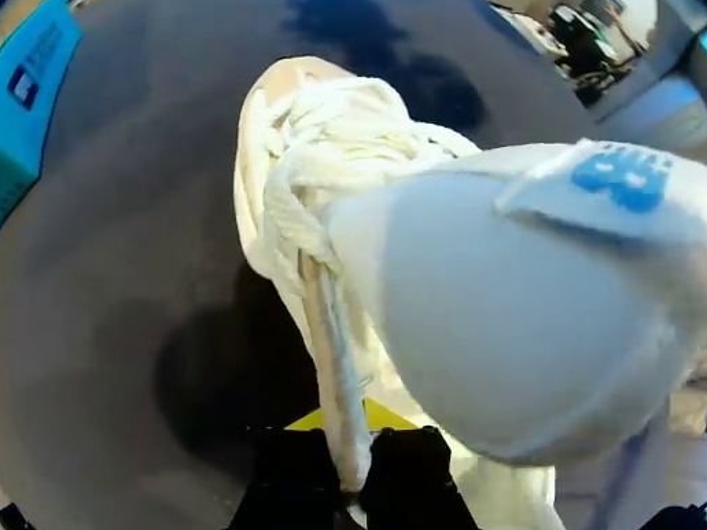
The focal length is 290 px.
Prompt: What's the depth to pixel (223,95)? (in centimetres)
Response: Roughly 18.6 cm.

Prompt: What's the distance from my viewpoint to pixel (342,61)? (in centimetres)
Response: I'd say 20.7 cm.

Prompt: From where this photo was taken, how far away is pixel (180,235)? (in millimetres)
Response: It's 161 mm away.

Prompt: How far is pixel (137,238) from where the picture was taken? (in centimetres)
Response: 15.6 cm or so.

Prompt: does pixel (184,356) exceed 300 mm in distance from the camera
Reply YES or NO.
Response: NO.

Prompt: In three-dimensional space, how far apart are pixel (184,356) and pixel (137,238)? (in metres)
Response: They're about 0.086 m apart.

